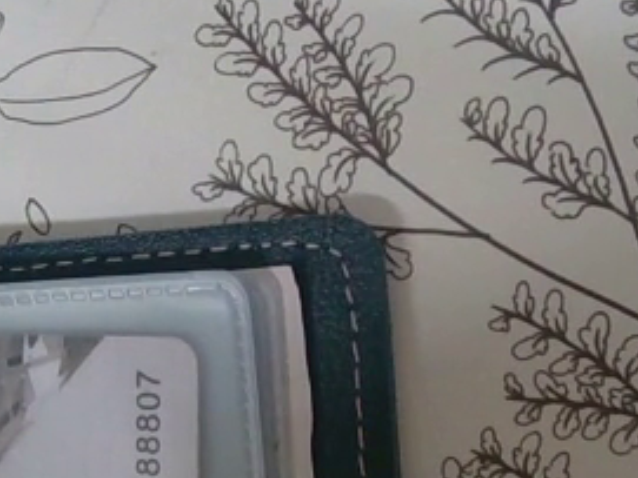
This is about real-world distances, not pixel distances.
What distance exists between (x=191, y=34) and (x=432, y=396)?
47 millimetres

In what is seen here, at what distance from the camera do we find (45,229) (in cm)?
10.6

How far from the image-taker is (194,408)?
9.1cm

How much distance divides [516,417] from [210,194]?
40 millimetres

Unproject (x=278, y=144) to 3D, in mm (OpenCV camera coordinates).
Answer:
(-4, -10, 100)

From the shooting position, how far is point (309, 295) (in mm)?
94

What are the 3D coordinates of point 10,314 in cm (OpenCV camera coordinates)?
(-3.4, 0.8, 9.8)

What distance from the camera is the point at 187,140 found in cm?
10.2

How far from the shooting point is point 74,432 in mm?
93

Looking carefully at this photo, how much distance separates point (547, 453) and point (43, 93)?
0.068m

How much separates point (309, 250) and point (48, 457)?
3.5 cm

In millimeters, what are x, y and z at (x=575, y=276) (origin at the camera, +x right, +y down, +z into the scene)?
(25, 4, 93)

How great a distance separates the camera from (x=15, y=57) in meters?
0.107

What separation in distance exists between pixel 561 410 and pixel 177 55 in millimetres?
55

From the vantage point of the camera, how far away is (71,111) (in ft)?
0.345

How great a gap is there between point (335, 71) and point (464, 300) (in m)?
0.027

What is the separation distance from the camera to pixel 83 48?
4.14 inches

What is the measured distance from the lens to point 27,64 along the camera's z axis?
0.350 feet
